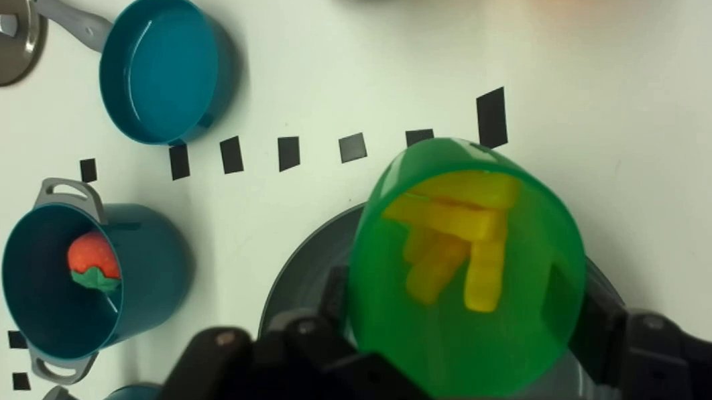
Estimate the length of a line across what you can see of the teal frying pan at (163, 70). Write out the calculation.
True size ≈ 9.9 cm
Edges: (99, 76), (198, 9)
Apparent size = √((198 - 99)² + (76 - 9)²) = 120 px
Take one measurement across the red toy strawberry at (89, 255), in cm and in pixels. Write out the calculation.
True size ≈ 4.8 cm
Edges: (83, 235), (102, 292)
Apparent size = √((102 - 83)² + (292 - 235)²) = 60 px
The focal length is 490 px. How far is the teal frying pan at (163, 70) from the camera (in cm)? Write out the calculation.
Distance = focal length × true size / apparent size = 490 × 9.9 / 120 = 40.4 cm
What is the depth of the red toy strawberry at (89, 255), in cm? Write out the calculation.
Distance = focal length × true size / apparent size = 490 × 4.8 / 60 = 39.2 cm
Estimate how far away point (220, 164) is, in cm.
39.0
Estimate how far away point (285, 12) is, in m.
0.362
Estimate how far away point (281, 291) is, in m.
0.348
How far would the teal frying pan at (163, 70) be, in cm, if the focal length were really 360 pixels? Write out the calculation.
Distance = focal length × true size / apparent size = 360 × 9.9 / 120 = 29.7 cm
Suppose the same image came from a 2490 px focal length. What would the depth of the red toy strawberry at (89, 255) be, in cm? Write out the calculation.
Distance = focal length × true size / apparent size = 2490 × 4.8 / 60 = 199.2 cm
